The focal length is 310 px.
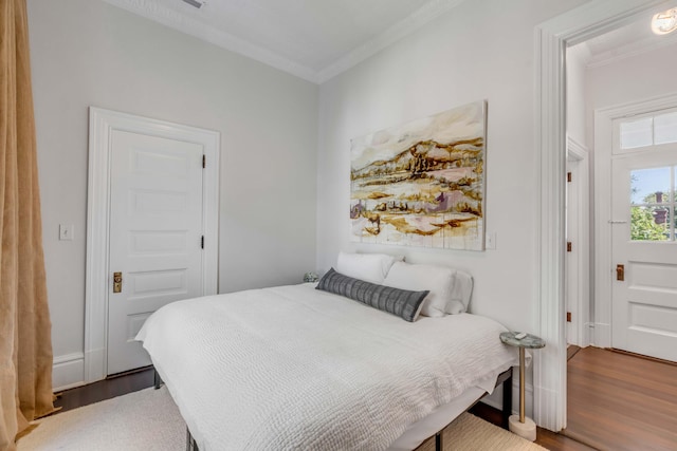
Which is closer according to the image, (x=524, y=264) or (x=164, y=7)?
(x=524, y=264)

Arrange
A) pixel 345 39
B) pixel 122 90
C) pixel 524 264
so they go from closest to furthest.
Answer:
1. pixel 524 264
2. pixel 122 90
3. pixel 345 39

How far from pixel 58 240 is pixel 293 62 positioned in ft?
8.94

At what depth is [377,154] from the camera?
2951 mm

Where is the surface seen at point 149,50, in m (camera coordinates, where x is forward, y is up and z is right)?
(2.61, 1.49, -1.60)

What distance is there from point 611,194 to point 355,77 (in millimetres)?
2868

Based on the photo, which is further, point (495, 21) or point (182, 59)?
point (182, 59)

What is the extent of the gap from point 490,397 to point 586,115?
3.03m

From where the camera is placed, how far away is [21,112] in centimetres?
184

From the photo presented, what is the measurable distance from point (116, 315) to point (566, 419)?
3313mm

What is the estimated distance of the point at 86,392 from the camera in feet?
7.33

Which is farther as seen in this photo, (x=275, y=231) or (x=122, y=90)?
(x=275, y=231)

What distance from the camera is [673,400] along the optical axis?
2.15 meters

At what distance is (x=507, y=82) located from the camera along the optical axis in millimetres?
2100

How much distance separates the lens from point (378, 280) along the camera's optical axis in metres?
2.59

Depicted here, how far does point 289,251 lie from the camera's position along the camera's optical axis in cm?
352

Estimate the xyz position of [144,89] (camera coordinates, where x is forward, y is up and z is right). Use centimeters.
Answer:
(259, 115, -163)

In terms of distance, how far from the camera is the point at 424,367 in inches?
55.6

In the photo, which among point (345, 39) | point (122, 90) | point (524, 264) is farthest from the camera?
point (345, 39)

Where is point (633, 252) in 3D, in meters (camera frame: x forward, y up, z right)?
(2.97, -0.27, 2.85)

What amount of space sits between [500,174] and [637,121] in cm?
207

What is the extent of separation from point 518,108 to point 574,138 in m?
1.43

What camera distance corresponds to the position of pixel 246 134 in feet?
10.5
